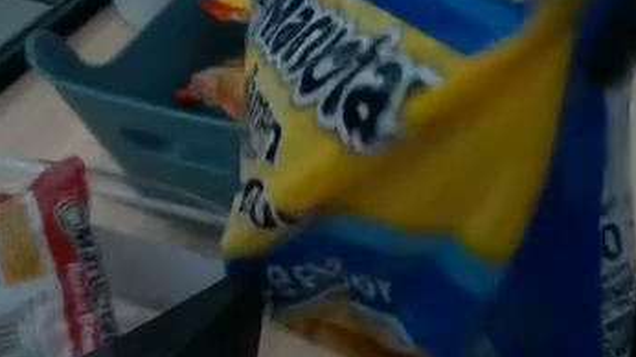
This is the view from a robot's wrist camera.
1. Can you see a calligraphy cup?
no
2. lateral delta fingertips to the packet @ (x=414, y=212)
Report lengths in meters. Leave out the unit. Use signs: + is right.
-0.006
